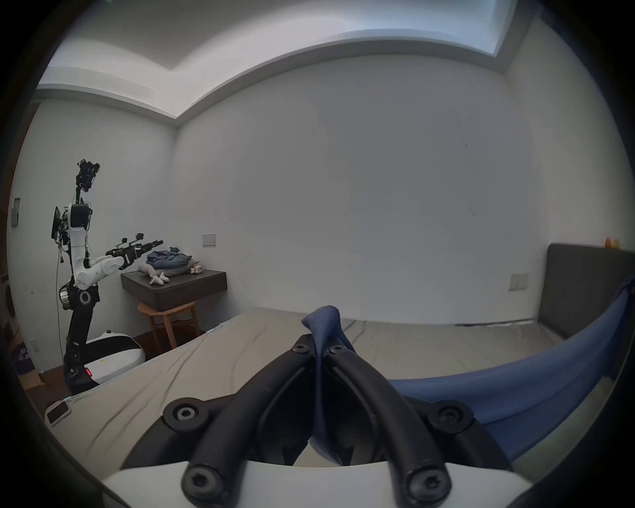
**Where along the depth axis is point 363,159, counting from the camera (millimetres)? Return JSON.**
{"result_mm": 931}

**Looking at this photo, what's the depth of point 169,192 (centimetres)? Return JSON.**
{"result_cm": 150.2}

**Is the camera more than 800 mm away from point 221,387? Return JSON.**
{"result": false}

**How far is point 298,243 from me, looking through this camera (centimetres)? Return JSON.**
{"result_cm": 109.9}

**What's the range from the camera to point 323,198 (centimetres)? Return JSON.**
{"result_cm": 102.5}

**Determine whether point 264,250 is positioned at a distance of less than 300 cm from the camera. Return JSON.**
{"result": true}

